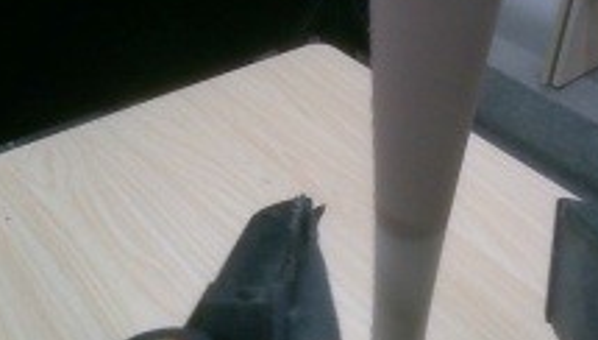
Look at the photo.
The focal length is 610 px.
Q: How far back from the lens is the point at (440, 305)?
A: 17.2 inches
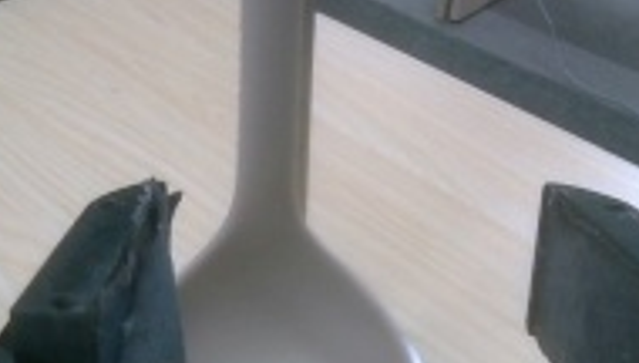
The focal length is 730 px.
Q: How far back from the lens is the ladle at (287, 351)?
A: 8.4 inches
